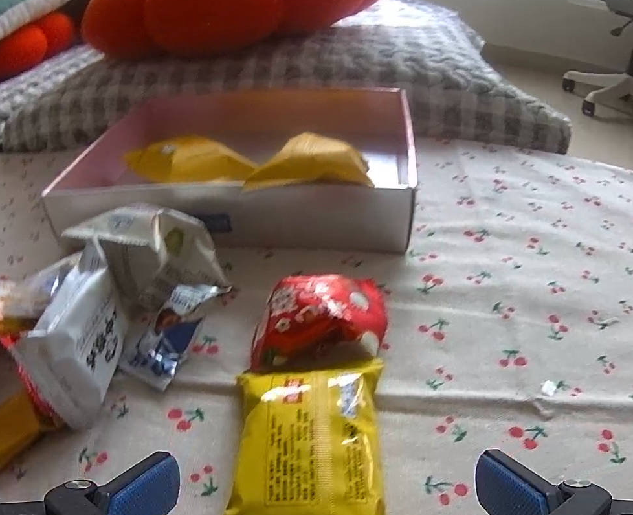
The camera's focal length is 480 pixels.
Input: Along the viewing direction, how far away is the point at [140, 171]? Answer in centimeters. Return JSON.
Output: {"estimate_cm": 37.7}
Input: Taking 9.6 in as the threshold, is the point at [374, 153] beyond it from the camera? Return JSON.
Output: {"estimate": true}
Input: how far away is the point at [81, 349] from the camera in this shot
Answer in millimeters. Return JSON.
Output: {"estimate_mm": 190}
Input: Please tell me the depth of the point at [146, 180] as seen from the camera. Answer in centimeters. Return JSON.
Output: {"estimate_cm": 40.0}
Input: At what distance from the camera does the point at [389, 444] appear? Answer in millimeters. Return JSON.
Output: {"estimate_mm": 188}
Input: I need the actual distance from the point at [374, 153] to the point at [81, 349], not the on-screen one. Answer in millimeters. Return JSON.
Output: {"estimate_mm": 299}
